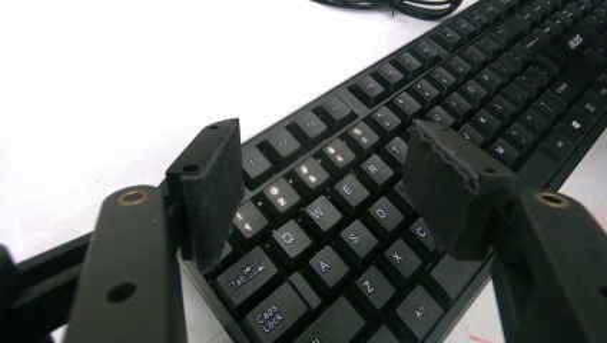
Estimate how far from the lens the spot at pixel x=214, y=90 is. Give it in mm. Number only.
196
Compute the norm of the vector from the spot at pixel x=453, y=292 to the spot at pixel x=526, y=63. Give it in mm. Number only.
176
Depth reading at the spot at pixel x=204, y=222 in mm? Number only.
81
